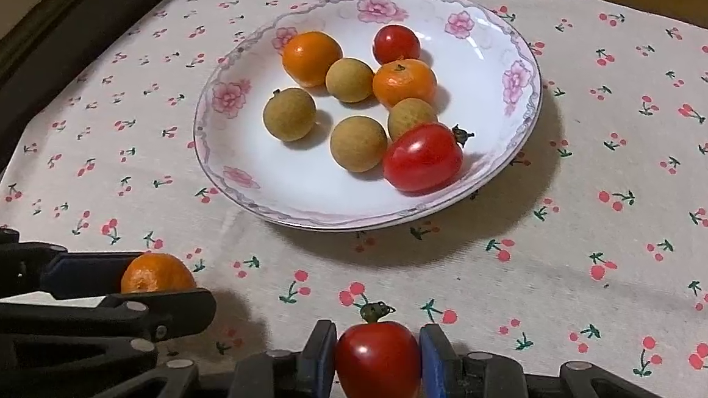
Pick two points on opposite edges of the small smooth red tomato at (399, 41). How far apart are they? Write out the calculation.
Physical size ≈ 2.8 cm
Edge pixels: (372, 47), (418, 38)
Size in the image = sqrt((418 - 372)^2 + (47 - 38)^2) = 47 px
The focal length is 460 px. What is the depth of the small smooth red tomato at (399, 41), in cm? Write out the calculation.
Depth = focal length * physical size / size in the image = 460 * 2.8 / 47 = 27.4 cm
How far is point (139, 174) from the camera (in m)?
0.265
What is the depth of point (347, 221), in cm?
18.8
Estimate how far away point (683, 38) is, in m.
0.251
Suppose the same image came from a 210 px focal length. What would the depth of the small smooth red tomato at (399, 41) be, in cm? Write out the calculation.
Depth = focal length * physical size / size in the image = 210 * 2.8 / 47 = 12.5 cm
